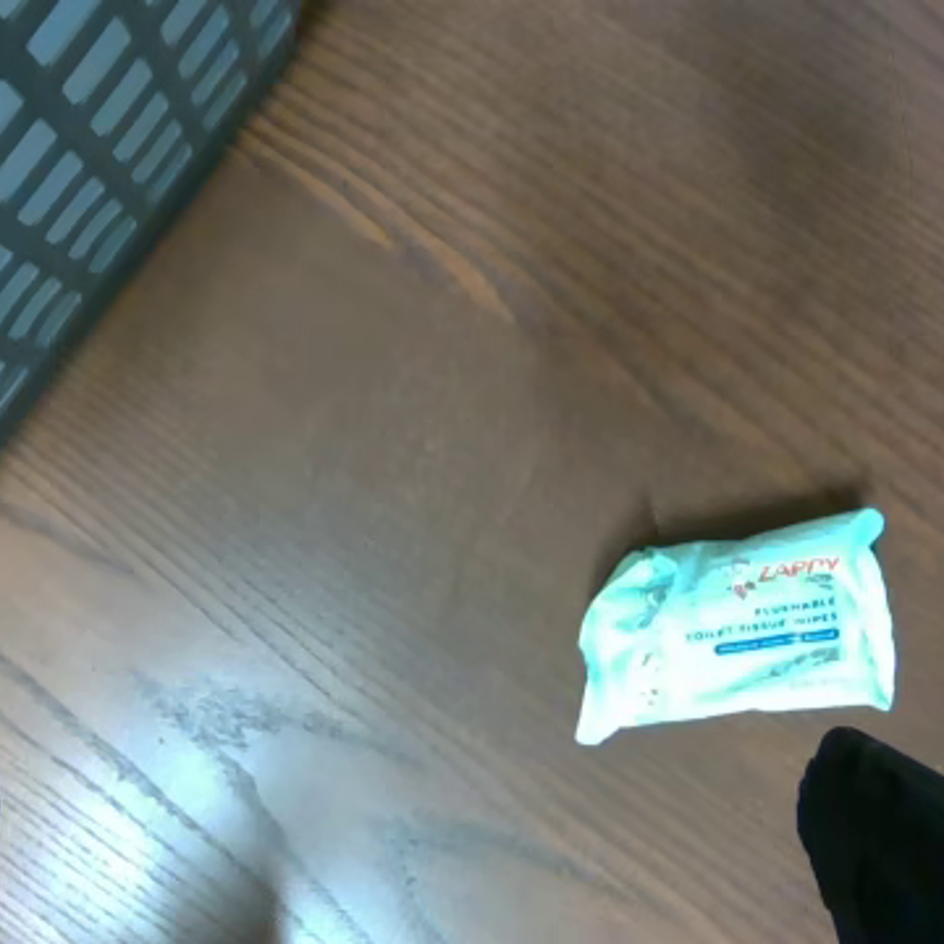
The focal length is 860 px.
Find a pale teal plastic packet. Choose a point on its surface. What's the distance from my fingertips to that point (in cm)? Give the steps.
Where the fingertips would meet: pixel (382, 775), depth ≈ 9.5 cm
Pale teal plastic packet: pixel (732, 625), depth ≈ 33.7 cm
Ahead = object depth − fingertip depth = 33.7 − 9.5 = 24.2 cm
Right of the fingertips ≈ 13.7 cm
Down from the fingertips ≈ 2.7 cm
Total distance = √(ahead² + right² + down²) = √(24.2² + 13.7² + 2.7²) = 27.9 cm
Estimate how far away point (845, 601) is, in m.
0.330
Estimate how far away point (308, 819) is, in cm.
36.6
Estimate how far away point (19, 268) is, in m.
0.277
